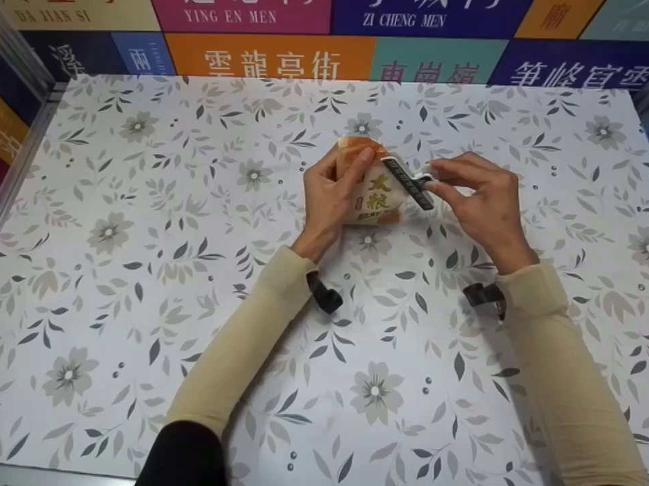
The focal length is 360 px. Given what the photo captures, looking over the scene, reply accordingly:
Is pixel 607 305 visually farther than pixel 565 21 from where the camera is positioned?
No

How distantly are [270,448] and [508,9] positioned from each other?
73.7 centimetres

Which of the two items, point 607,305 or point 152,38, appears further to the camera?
point 152,38

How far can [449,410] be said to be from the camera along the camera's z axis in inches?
18.74

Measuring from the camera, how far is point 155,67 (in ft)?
2.26

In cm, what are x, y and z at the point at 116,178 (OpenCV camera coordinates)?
(-36.5, -11.3, 59.3)

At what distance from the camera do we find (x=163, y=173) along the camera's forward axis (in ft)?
1.97

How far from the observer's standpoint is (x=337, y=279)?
538 millimetres

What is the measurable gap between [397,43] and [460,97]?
158 mm

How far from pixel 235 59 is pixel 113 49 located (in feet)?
0.78

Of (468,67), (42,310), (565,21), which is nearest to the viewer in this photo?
(42,310)

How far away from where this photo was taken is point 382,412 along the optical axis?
46.7 cm

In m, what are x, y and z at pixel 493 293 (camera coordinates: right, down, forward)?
(0.202, 0.061, 0.455)

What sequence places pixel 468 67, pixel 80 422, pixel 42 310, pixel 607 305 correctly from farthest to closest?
pixel 468 67 → pixel 607 305 → pixel 42 310 → pixel 80 422

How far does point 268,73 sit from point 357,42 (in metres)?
0.18

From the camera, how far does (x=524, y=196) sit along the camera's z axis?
2.040ft

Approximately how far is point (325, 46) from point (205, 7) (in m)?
0.21

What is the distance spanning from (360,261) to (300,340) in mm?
151

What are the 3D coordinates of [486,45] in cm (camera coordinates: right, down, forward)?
(27.7, -34.3, 65.8)

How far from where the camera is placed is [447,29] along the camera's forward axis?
2.068 ft

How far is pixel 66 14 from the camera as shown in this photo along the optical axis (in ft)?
1.94

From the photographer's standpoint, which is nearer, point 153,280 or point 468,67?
point 153,280

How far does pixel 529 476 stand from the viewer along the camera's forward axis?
0.45m
